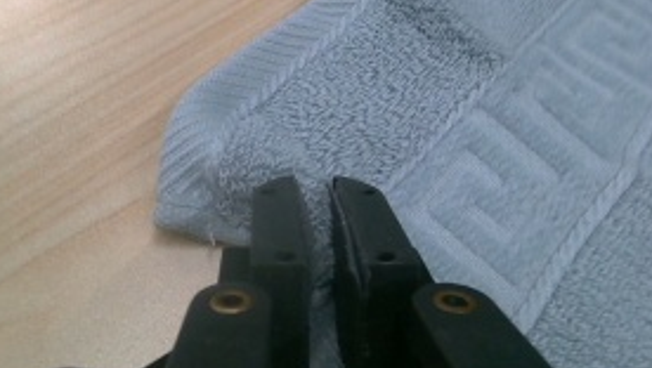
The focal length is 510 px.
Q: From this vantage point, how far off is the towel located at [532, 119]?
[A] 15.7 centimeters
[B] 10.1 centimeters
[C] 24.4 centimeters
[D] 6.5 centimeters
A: A
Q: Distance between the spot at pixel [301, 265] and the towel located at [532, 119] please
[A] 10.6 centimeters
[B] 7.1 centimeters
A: A
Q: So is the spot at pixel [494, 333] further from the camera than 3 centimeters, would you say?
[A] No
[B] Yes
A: B
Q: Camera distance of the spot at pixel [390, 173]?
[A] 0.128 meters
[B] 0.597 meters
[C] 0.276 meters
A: A
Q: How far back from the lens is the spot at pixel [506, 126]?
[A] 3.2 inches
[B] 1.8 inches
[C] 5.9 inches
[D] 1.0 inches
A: C
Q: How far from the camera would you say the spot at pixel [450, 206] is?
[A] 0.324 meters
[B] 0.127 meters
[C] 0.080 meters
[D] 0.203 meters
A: B
